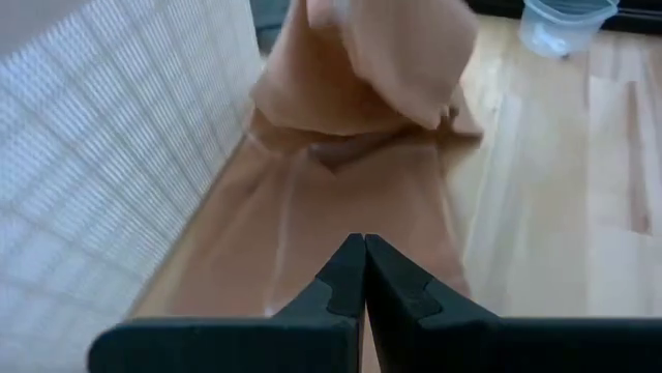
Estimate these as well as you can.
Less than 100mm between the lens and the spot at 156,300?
no
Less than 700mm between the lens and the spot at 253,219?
yes
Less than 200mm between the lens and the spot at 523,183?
no
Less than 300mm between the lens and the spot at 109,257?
yes
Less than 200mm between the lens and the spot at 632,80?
no
